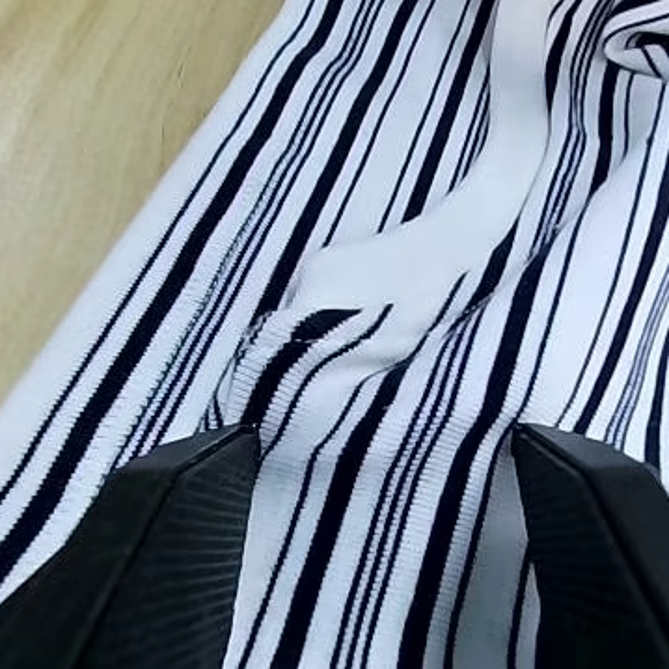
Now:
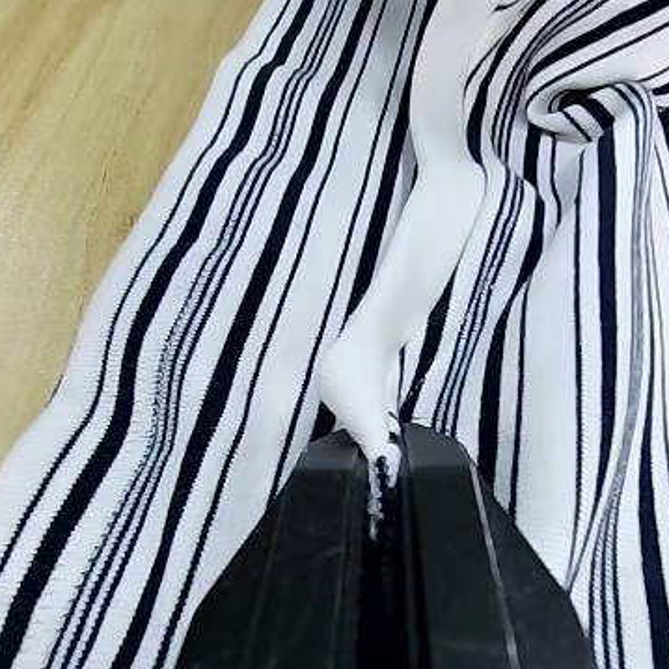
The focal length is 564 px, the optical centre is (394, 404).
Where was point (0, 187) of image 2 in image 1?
[80, 68]
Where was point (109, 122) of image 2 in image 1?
[184, 15]
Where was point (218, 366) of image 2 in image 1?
[282, 267]
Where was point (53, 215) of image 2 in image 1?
[130, 102]
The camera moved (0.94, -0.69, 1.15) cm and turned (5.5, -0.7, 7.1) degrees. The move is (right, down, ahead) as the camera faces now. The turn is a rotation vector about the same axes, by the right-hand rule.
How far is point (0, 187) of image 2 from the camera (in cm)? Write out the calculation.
Match in image 1: (80, 68)
Lens distortion: small
With the camera's turn undone = (80, 68) rotated by (-5.5, 0.7, -7.1) degrees = (70, 177)
Disparity in x = 70 - 0 = 70 px
Pixels from centre = 70 - 394 = -324 px
Depth = (focal length * move right - pixels from centre * move ahead) / disparity = (564 * 0.94 - (-324) * 1.15) / 70 = (530.16 - (-372.6)) / 70 = 902.76 / 70 = 12.9 cm
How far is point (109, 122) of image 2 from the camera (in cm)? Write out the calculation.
Match in image 1: (184, 15)
Lens distortion: small
With the camera's turn undone = (184, 15) rotated by (-5.5, 0.7, -7.1) degrees = (163, 118)
Disparity in x = 163 - 109 = 54 px
Pixels from centre = 163 - 394 = -231 px
Depth = (focal length * move right - pixels from centre * move ahead) / disparity = (564 * 0.94 - (-231) * 1.15) / 54 = (530.16 - (-265.65)) / 54 = 795.81 / 54 = 14.7 cm
